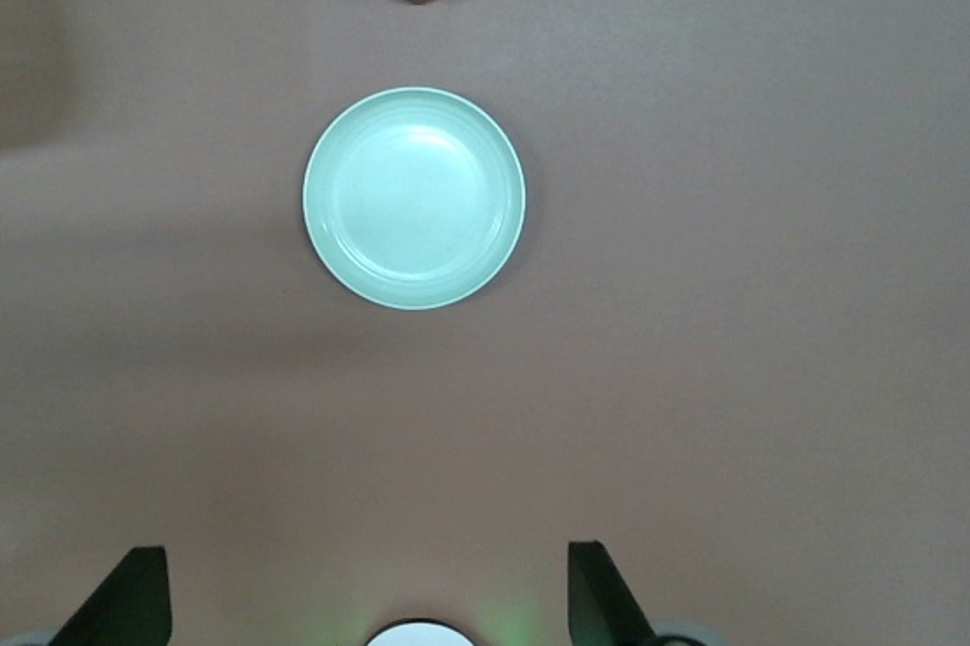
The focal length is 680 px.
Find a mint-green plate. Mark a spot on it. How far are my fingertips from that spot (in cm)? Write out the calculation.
Where the fingertips would meet: pixel (375, 535), depth ≈ 15.5 cm
Mint-green plate: pixel (415, 196), depth ≈ 62.1 cm
Forward = object depth - fingertip depth = 62.1 - 15.5 = 46.6 cm
Right of the fingertips ≈ 0.8 cm
Down from the fingertips ≈ -15.2 cm
Distance = sqrt(forward^2 + right^2 + down^2) = sqrt(46.6^2 + 0.8^2 + (-15.2)^2) = 49.0 cm
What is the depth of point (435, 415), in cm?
68.9
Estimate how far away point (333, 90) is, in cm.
60.3
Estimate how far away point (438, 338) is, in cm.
66.6
